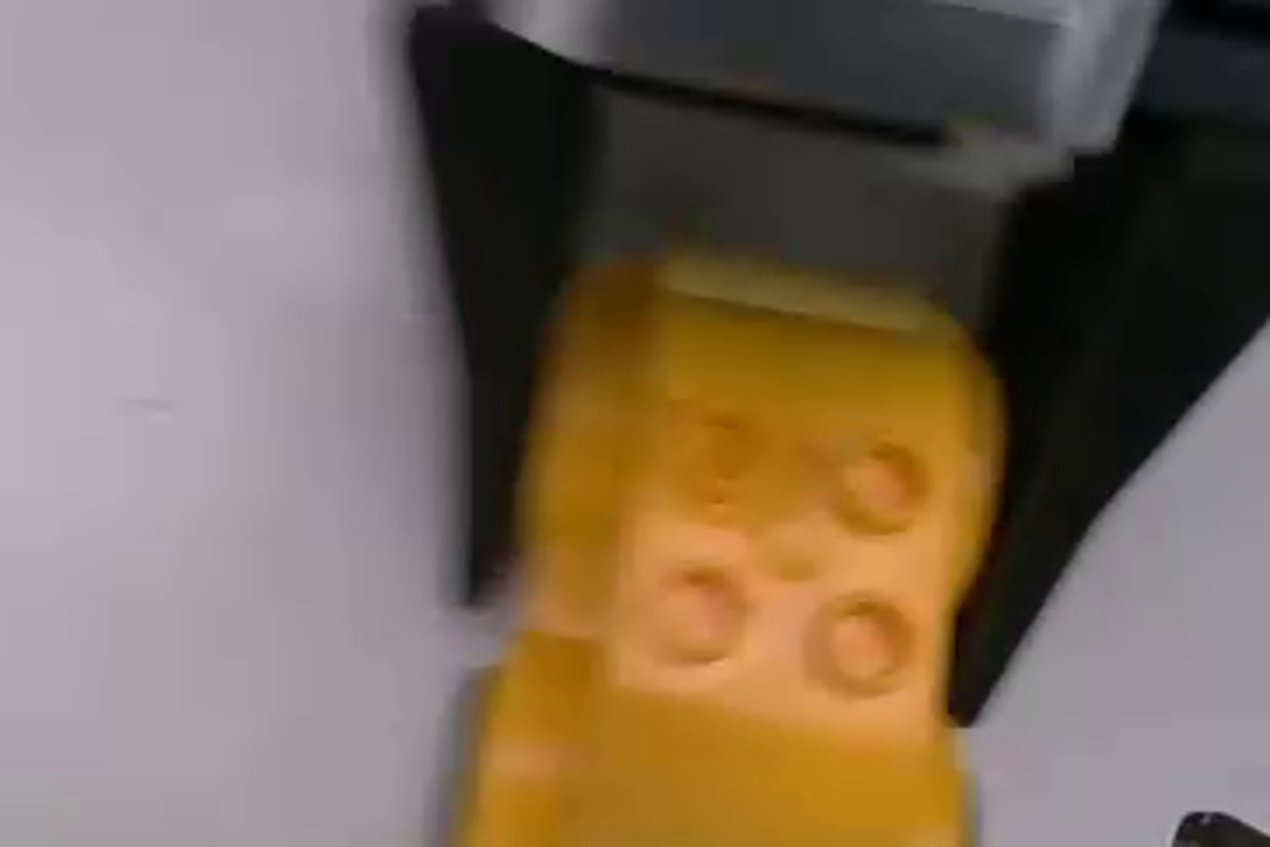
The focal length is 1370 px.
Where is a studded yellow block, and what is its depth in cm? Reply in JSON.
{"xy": [711, 841], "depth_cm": 14.3}
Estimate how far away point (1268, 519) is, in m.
0.196
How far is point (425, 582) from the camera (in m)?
0.196
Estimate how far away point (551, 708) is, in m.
0.154
